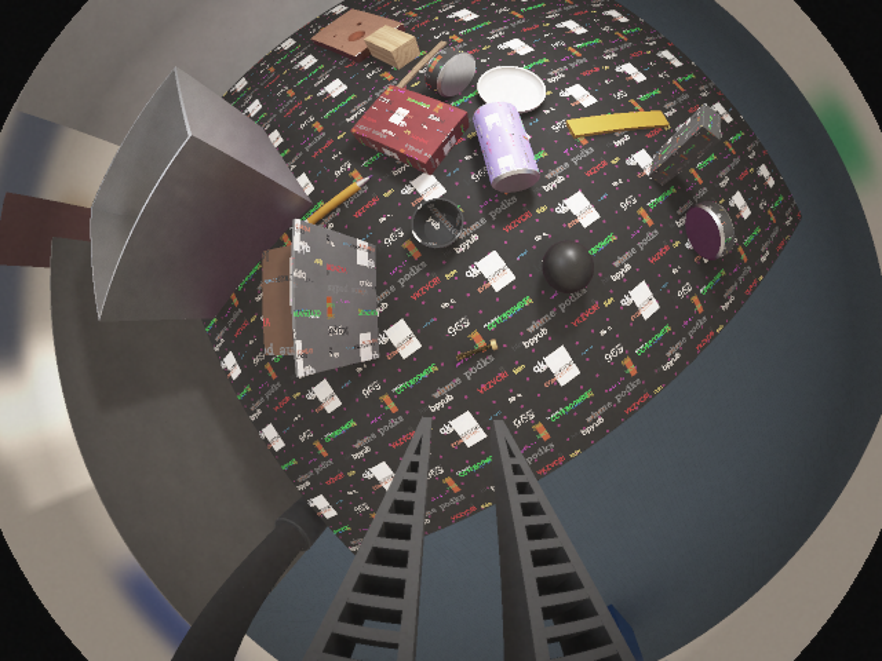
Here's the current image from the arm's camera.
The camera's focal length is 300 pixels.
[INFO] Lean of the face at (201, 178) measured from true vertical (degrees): 0 degrees
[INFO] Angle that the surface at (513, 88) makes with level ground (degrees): 0 degrees
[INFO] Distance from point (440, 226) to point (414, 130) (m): 0.151 meters
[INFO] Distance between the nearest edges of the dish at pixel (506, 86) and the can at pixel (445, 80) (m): 0.011 meters
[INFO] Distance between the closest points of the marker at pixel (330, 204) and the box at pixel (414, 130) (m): 0.041 meters
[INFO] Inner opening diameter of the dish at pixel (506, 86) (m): 0.103 meters
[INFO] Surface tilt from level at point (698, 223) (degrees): 90 degrees
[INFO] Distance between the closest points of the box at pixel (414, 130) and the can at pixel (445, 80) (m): 0.017 meters
